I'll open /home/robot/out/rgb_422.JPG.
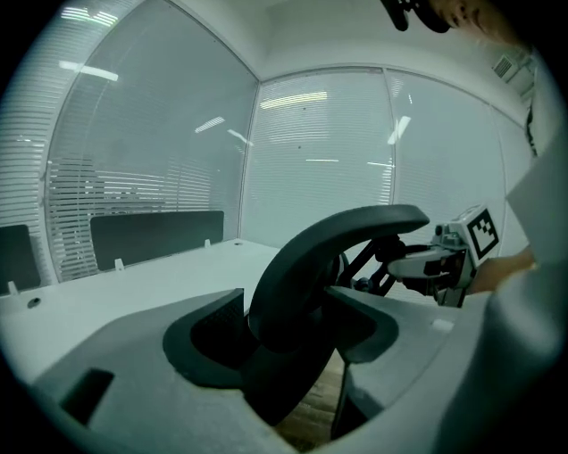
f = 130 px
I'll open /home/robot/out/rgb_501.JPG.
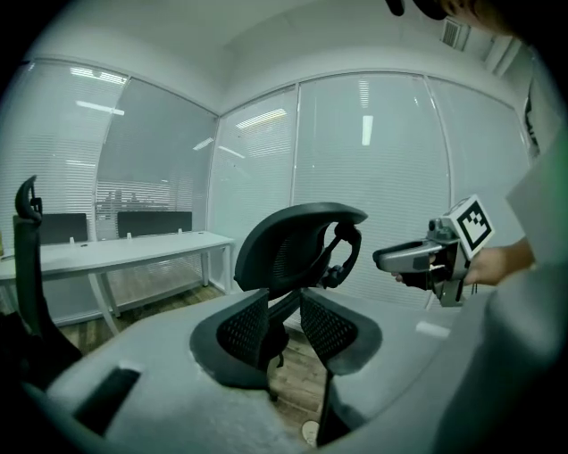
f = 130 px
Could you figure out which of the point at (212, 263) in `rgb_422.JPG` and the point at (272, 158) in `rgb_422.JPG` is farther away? The point at (272, 158) in `rgb_422.JPG`.
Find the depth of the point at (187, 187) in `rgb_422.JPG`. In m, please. 0.702 m.
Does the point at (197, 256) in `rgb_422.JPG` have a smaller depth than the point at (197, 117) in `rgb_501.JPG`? Yes.
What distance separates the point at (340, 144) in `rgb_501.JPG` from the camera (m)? 0.880 m.
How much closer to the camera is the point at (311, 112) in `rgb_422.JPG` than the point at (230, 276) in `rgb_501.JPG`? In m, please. 0.612 m.
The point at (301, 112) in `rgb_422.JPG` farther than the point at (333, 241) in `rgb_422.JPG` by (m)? 0.817 m.
